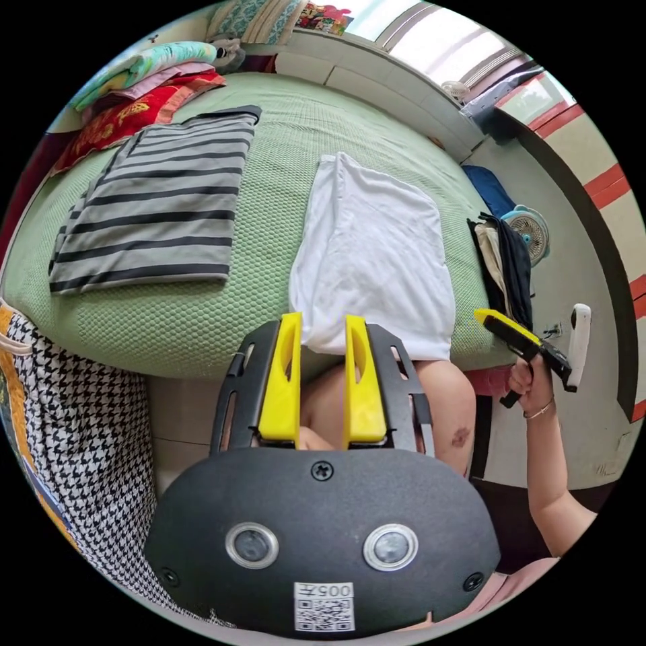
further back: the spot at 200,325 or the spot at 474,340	spot at 474,340
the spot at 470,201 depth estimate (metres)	0.714
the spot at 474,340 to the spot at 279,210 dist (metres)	0.528
